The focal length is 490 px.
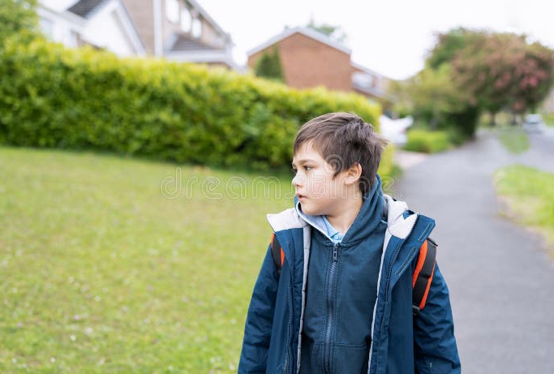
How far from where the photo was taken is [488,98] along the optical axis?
56.5 ft

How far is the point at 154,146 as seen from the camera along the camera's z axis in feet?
37.9

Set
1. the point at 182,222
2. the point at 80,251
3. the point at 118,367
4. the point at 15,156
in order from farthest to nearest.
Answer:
the point at 15,156, the point at 182,222, the point at 80,251, the point at 118,367

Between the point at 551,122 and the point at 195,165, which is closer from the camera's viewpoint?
the point at 195,165

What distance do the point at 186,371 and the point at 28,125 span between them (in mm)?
9193

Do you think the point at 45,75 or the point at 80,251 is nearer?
the point at 80,251

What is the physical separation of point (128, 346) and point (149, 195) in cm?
446

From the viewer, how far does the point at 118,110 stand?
444 inches

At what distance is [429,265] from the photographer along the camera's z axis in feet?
6.27

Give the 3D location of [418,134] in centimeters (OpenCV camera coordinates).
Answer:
(823, -306, 2851)

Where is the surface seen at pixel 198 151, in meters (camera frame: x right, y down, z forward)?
(-1.87, -0.85, 11.74)

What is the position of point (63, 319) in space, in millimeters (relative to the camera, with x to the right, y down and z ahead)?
(-1734, 1074, 4066)

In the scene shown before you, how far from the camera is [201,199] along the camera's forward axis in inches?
343

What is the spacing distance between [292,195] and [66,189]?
453 centimetres

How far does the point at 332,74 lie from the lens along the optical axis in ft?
98.0

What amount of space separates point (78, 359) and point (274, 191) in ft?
25.4

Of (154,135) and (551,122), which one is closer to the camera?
(154,135)

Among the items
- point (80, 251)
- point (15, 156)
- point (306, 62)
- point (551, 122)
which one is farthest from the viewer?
point (551, 122)

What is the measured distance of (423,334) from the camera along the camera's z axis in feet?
6.49

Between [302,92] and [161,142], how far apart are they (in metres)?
3.55

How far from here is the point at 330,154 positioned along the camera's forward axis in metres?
1.96

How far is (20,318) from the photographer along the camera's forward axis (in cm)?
394

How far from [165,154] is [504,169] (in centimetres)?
1103
